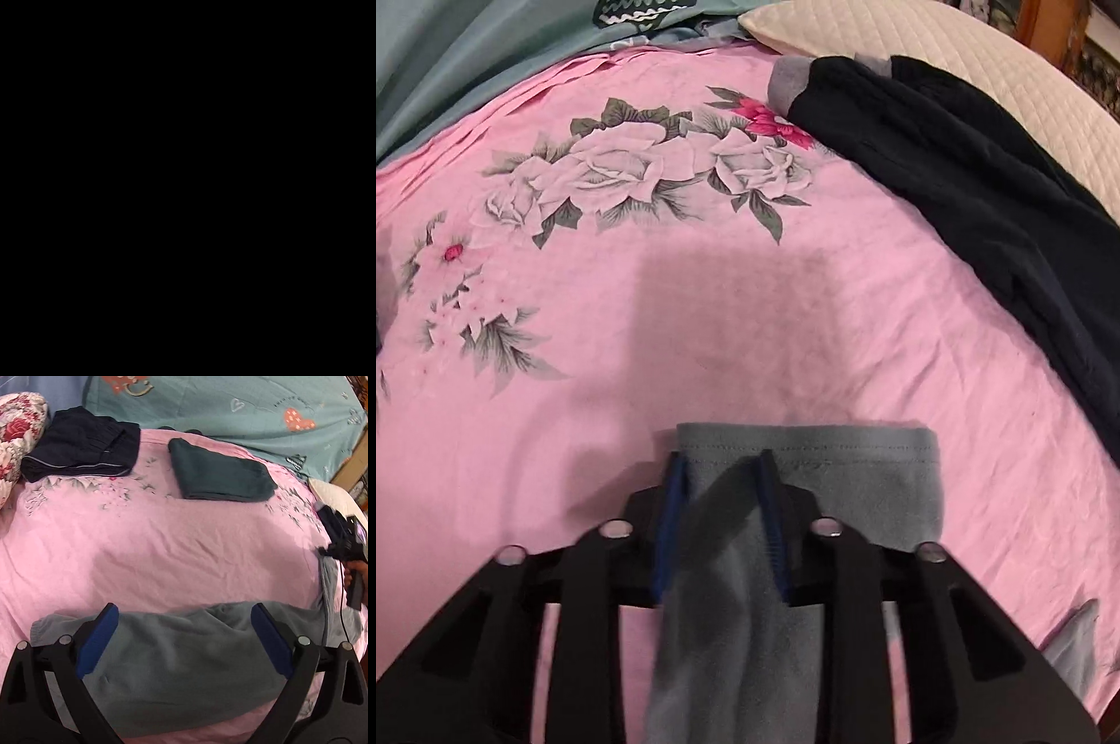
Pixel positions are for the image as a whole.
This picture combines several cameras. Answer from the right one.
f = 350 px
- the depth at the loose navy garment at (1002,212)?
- ~17.6 centimetres
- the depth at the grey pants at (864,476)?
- ~12.4 centimetres
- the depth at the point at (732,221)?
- ~17.2 centimetres
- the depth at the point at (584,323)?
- ~14.3 centimetres
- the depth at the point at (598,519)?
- ~11.4 centimetres
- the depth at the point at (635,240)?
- ~16.2 centimetres
